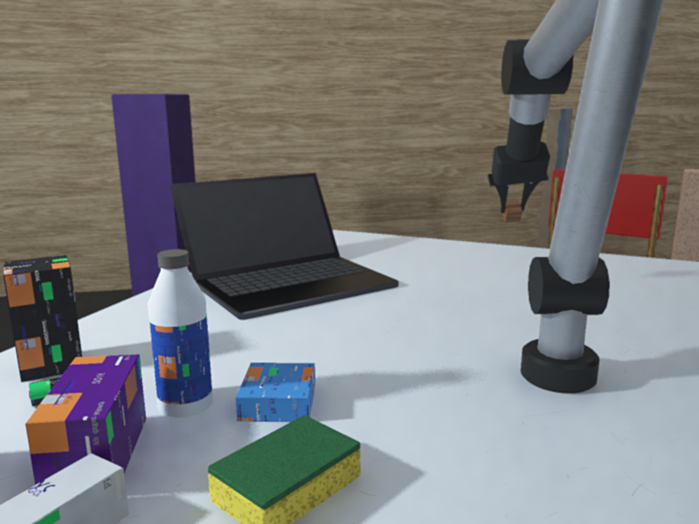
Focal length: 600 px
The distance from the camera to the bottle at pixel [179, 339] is 605 millimetres.
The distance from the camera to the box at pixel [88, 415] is 488 millimetres.
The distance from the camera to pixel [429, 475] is 530 millimetres.
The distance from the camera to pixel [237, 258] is 1106 millimetres.
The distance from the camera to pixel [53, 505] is 426 millimetres.
